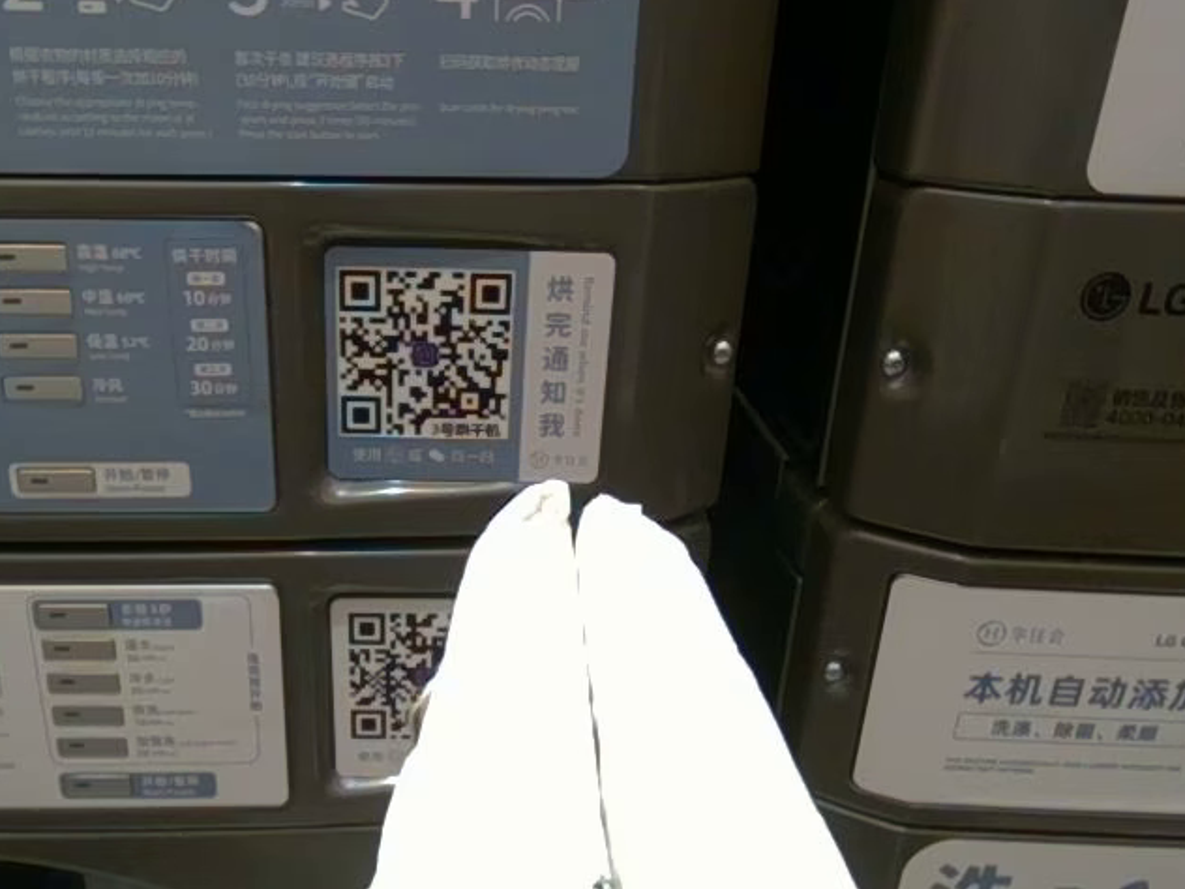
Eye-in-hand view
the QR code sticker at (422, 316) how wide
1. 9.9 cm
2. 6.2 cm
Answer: 2
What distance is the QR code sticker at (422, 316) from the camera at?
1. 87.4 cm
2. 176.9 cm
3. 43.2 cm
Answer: 3
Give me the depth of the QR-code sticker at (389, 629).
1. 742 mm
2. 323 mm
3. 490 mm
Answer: 3
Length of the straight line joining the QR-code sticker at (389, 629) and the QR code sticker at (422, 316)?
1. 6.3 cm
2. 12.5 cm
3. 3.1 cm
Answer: 2
